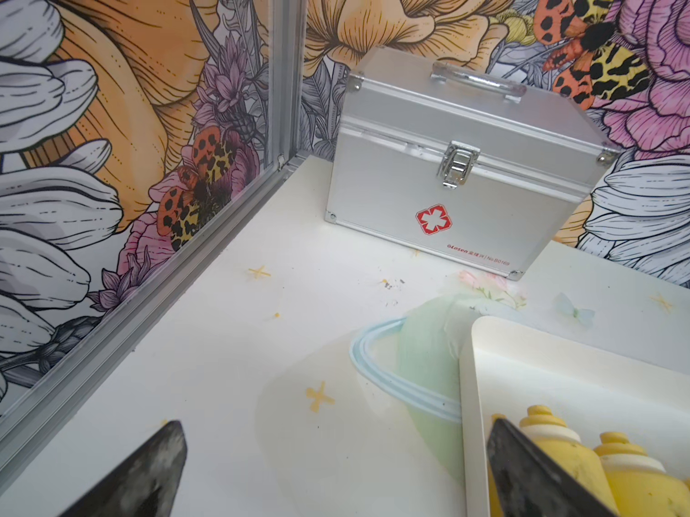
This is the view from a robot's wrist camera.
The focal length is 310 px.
Width-wise, the silver first-aid case comes in at 24.3 centimeters.
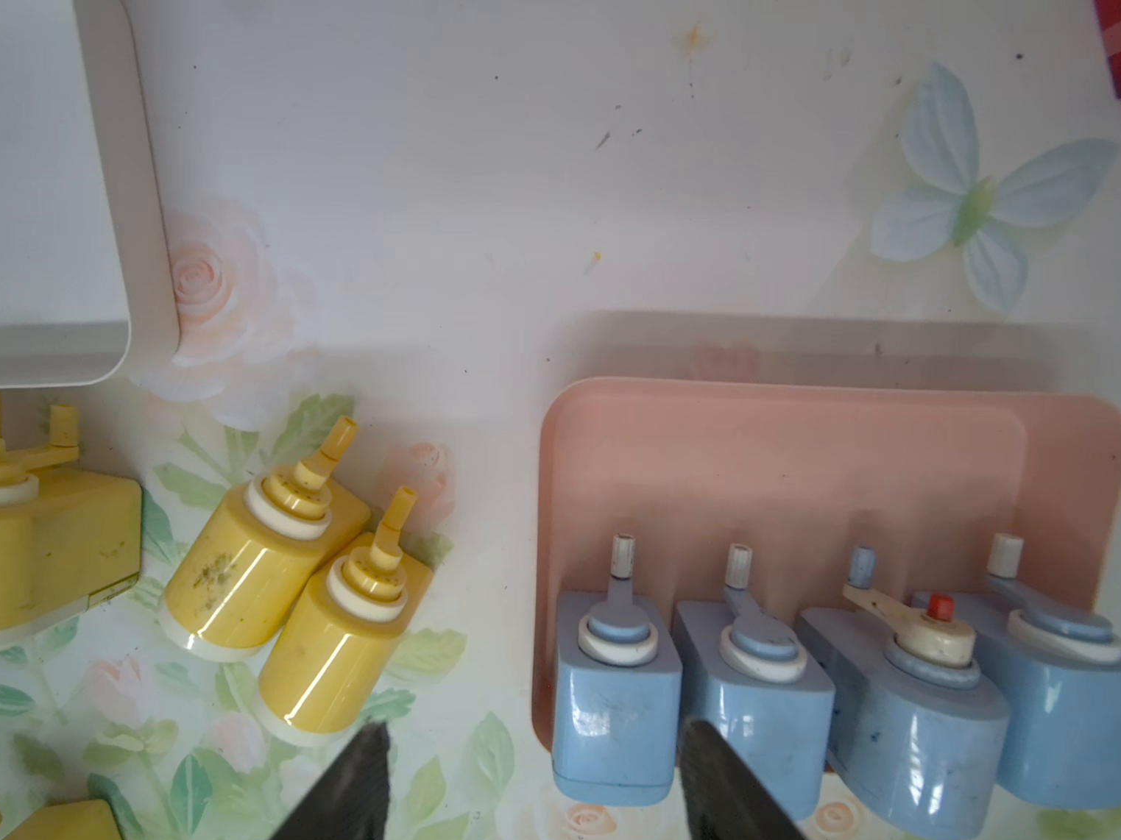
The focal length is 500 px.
Width-wise, the light blue pencil sharpener @ (619, 663) comes in at 5.2 centimeters.
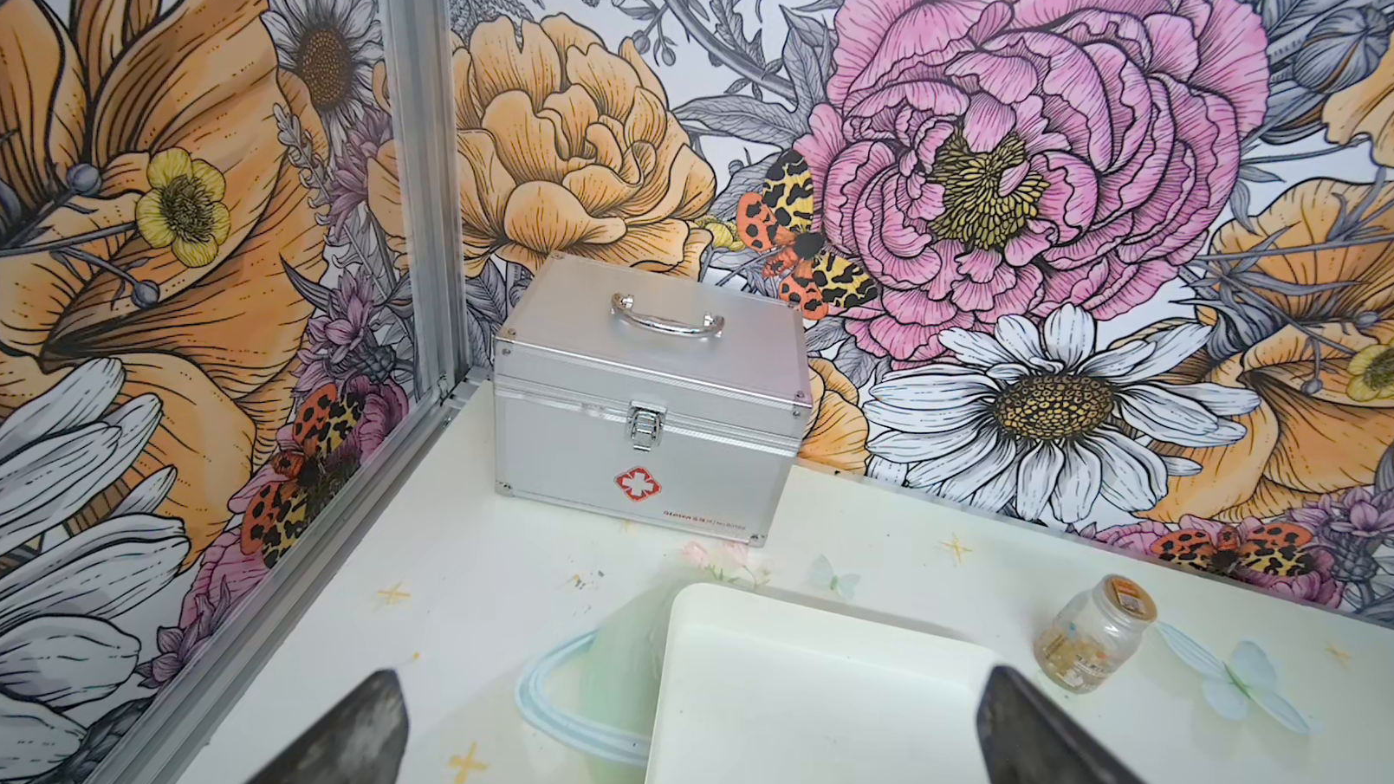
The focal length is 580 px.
Width-wise, the silver case comes in at 24.9 centimeters.
